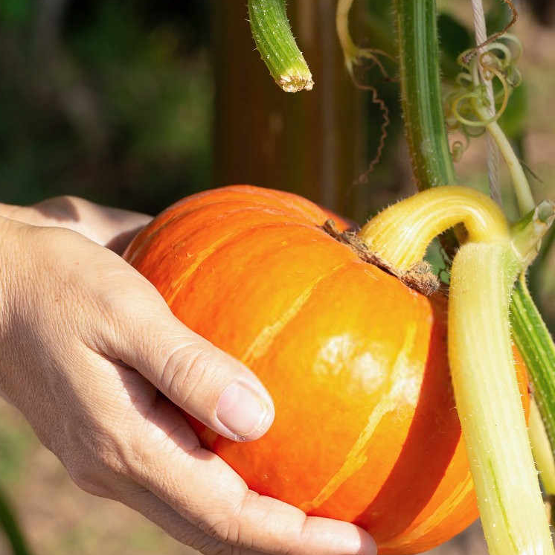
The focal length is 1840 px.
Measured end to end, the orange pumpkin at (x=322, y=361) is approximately 139 mm.
